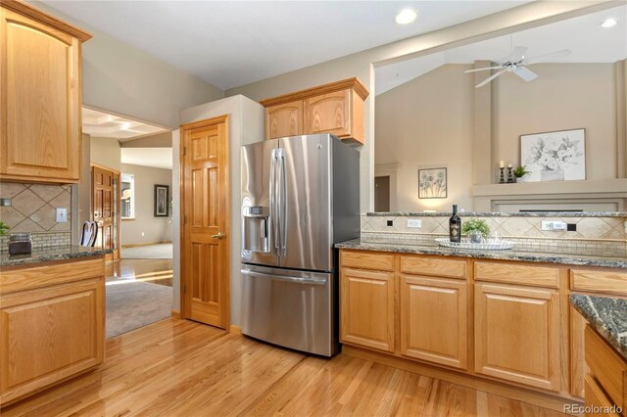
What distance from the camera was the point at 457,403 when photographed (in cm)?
175

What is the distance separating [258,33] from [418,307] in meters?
2.78

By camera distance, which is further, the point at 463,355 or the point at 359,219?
the point at 359,219

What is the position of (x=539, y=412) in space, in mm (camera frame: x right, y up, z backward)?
(1356, -1227, -1677)

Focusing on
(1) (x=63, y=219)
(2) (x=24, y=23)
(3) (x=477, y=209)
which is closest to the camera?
(2) (x=24, y=23)

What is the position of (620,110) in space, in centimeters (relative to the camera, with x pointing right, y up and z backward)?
(508, 163, -462)

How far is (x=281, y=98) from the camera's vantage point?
9.69ft

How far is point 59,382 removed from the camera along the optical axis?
70.3 inches

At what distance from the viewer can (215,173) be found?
295 cm

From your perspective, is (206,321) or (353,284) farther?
(206,321)

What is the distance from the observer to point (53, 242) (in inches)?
87.3

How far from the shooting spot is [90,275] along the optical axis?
1904mm

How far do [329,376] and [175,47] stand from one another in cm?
335

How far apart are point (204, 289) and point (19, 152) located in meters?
1.87

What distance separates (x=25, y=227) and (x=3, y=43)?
1238 mm

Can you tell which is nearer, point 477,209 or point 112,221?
point 477,209

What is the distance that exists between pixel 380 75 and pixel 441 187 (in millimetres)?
2482

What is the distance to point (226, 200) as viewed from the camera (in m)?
2.83

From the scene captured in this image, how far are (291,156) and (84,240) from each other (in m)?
2.20

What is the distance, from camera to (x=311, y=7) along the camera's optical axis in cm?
232

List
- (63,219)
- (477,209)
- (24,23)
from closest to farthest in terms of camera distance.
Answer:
(24,23) → (63,219) → (477,209)

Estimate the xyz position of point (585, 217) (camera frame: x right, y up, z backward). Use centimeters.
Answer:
(197, -7, -202)

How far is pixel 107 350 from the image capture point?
240 cm
